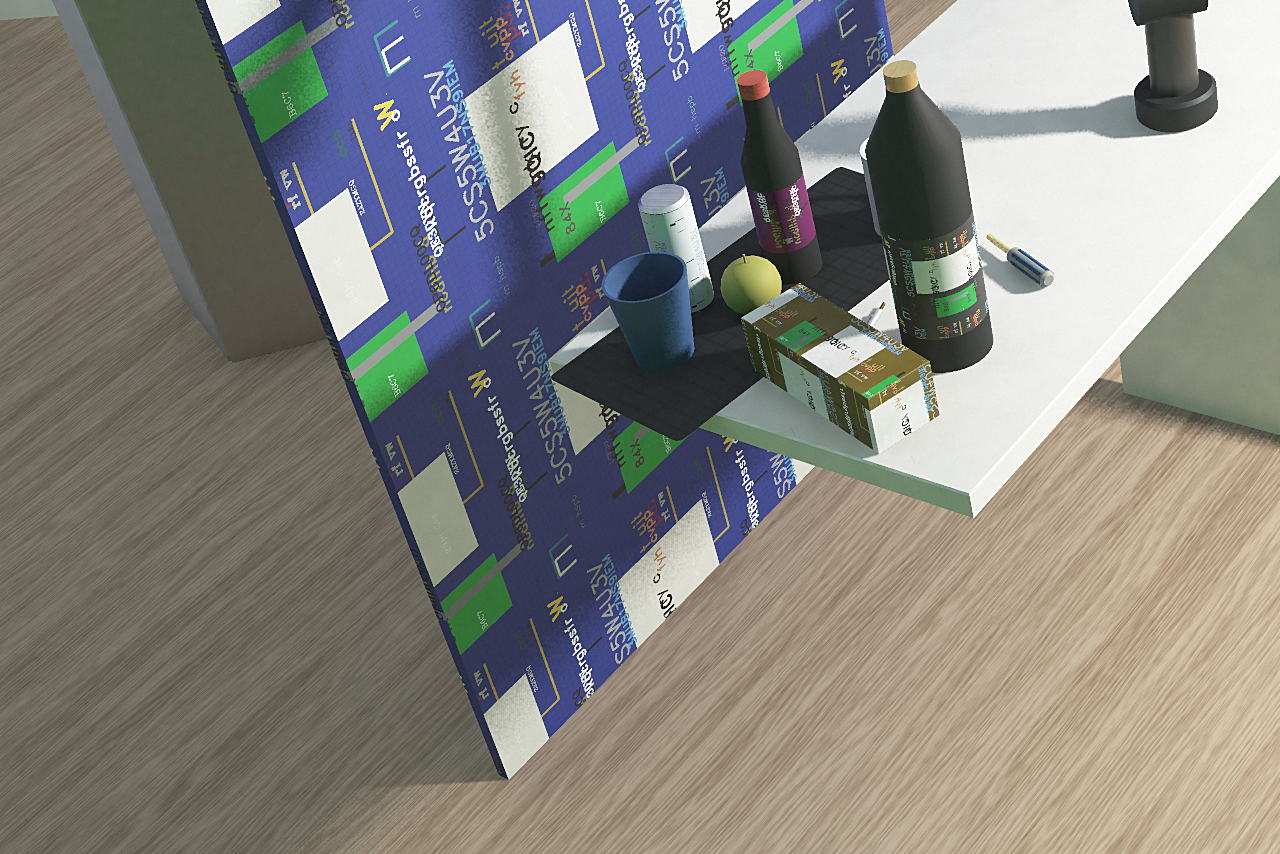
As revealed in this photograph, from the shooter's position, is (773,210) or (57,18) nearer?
(773,210)

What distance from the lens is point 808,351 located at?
2.044 m

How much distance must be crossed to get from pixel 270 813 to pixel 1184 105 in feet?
5.165

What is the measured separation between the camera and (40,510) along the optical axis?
371.3cm

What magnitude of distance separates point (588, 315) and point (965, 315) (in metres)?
0.871

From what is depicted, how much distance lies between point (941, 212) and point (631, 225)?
0.926 meters

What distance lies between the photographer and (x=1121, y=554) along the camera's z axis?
9.914ft

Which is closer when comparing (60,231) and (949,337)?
(949,337)

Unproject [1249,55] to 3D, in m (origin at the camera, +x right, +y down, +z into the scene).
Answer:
(0.678, -0.413, 2.401)

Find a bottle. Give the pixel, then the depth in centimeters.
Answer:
(776,186), 218.3 centimeters

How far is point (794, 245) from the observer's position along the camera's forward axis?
2.227 meters

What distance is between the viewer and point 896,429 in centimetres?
200.4

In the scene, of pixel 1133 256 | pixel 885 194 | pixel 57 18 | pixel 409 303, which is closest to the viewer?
pixel 885 194

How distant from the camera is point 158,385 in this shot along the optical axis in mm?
3939

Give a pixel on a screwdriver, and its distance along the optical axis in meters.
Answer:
[1025, 263], 2.160 meters

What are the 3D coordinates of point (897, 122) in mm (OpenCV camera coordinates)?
(231, -273, 1936)

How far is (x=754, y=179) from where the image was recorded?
218.5cm

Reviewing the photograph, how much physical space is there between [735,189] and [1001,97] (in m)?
0.615

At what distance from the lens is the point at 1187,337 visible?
3141mm
